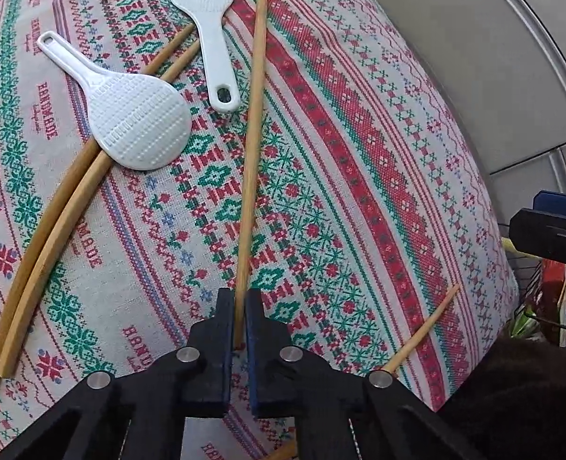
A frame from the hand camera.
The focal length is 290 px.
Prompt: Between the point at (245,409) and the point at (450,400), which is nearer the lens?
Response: point at (245,409)

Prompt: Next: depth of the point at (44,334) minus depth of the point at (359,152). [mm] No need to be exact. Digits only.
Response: -66

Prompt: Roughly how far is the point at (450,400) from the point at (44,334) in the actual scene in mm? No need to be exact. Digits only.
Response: 273

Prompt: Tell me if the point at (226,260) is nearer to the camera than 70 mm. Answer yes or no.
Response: no

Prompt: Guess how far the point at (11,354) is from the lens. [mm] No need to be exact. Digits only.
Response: 80

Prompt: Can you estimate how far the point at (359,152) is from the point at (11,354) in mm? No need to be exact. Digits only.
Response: 216

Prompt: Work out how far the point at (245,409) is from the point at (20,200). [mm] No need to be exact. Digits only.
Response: 153

